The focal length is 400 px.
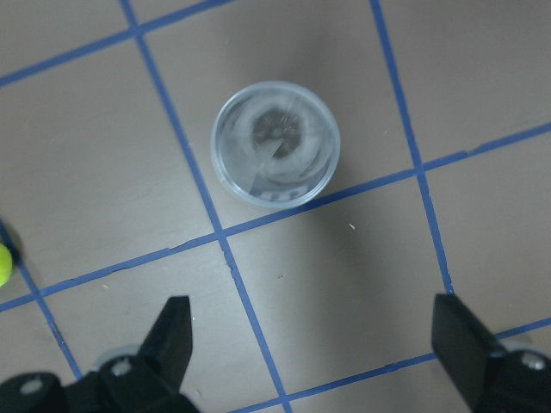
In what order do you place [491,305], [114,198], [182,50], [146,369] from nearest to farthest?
1. [146,369]
2. [182,50]
3. [114,198]
4. [491,305]

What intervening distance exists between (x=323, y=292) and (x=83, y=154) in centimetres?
31.3

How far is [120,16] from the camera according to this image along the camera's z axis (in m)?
0.406

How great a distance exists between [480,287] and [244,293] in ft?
0.930

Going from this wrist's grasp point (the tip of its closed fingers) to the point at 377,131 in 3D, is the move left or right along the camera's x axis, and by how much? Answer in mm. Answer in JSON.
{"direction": "right", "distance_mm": 91}

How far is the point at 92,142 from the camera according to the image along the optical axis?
436 mm

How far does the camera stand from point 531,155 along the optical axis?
44.4 cm

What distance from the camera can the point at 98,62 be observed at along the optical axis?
0.416 metres

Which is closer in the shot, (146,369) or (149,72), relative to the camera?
(146,369)

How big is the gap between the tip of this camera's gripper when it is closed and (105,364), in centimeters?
8.2

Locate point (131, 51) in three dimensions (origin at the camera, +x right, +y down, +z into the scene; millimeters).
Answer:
(-156, -158, 414)

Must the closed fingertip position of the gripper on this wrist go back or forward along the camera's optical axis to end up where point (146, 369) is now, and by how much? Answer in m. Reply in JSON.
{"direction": "back", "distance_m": 0.059}

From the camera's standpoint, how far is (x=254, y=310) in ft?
1.594

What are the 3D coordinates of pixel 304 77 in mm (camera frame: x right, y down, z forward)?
(23, -133, 422)

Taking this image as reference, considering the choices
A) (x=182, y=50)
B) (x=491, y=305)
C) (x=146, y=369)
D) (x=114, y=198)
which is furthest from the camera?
(x=491, y=305)

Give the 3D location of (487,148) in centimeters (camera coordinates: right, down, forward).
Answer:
(22.5, -6.2, 44.1)

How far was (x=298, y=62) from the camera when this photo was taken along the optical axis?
0.418 meters

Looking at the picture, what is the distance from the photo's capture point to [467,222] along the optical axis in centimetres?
46.2

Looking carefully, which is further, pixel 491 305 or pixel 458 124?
pixel 491 305

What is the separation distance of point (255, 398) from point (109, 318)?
20.9cm

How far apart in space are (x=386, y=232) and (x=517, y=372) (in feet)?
1.228

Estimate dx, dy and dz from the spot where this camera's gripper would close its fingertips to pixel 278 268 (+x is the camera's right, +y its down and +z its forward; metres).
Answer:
(-0.016, 0.035, 0.314)

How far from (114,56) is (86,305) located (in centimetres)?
28.9

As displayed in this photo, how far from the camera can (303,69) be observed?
419mm

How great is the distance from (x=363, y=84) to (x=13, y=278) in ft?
1.507

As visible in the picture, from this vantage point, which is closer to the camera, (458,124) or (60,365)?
(458,124)

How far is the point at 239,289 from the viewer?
0.480 meters
